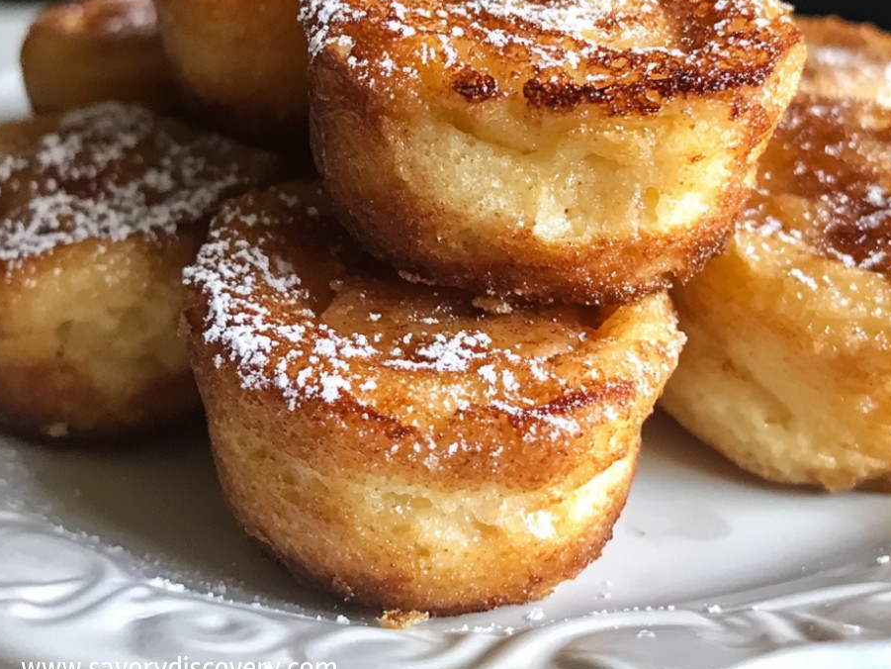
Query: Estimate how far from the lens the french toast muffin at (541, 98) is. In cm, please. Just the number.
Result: 19.7
